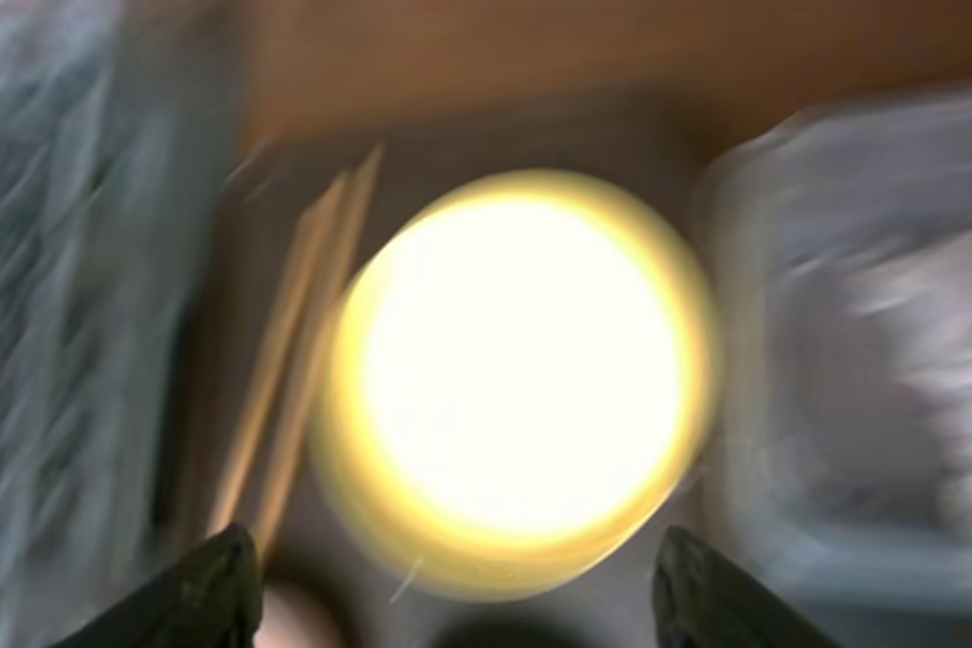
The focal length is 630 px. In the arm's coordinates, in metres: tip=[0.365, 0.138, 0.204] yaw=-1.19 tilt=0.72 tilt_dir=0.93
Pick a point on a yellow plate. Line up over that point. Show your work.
Yellow plate: pixel (518, 396)
Where the gripper would land: (643, 498)
Error right in the picture ≈ -0.060 m
Error up in the picture ≈ 0.048 m
Picture right, in the arm's axes = (cos(yaw), sin(yaw)) = (cos(-1.19), sin(-1.19)) = (0.372, -0.928)
Picture up, in the arm's axes = (-sin(yaw), cos(yaw)) = (0.928, 0.372)
Move = error right · picture right + error up · picture up = -0.060 · (0.372, -0.928) + 0.048 · (0.928, 0.372) = (0.022, 0.074) m
Goal = tip + move = (0.365, 0.138) + (0.022, 0.074) = (0.387, 0.212) m
Distance to move = √(0.022² + 0.074²) = 0.077 m
Already lined up (within 0.02 m)? 0.077 ≥ 0.02, so no
